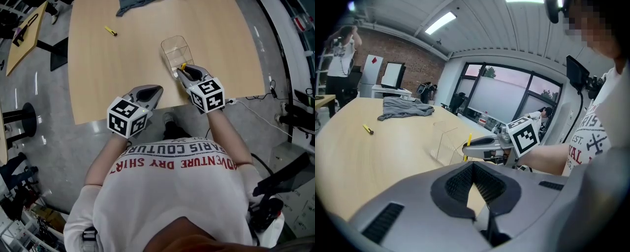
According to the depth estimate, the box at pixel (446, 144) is 0.7ft from the camera.
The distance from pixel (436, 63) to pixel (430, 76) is 2.3ft.
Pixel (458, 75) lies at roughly 9.2ft from the camera.
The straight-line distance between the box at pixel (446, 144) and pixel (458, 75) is 11.4ft.
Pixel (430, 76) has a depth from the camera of 9.3ft.
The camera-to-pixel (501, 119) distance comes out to 7.3ft.
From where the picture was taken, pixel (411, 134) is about 0.9ft away.
